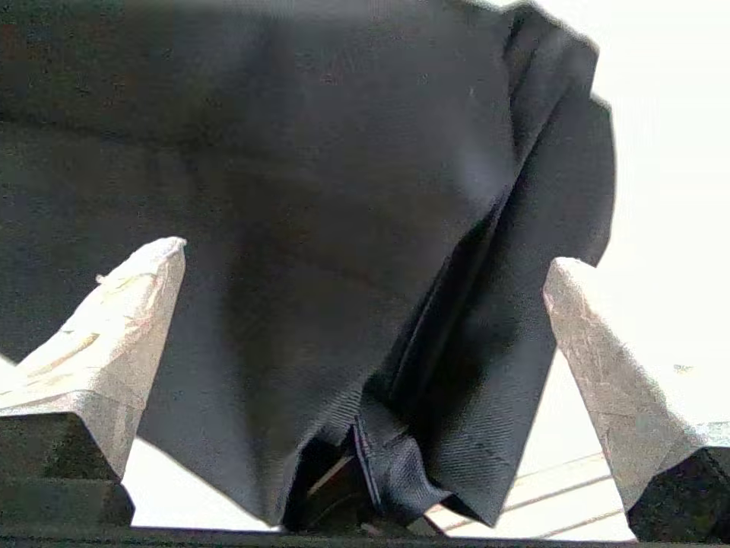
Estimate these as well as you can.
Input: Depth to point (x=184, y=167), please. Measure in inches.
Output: 6 in.
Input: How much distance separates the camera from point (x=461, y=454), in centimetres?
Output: 20 cm.
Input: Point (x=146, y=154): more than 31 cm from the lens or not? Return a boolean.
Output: False
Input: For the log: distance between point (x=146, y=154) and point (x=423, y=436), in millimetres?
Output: 153 mm.
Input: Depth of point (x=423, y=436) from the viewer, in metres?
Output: 0.21 m.
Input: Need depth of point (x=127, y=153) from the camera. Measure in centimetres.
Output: 15 cm.
